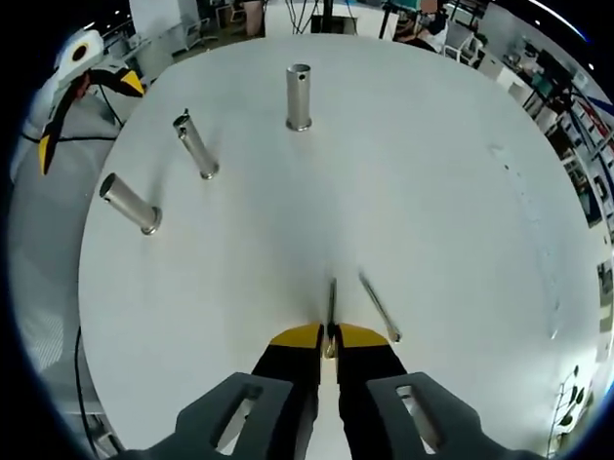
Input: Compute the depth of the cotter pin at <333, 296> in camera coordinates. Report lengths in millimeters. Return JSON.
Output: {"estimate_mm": 128}
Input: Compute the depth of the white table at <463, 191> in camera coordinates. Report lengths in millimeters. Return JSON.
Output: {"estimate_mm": 162}
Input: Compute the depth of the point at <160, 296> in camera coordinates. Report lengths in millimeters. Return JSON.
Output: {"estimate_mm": 126}
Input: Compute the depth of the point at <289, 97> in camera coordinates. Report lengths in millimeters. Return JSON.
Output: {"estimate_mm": 154}
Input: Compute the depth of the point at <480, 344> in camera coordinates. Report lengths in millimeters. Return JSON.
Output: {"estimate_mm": 107}
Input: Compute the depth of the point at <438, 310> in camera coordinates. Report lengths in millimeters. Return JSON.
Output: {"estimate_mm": 122}
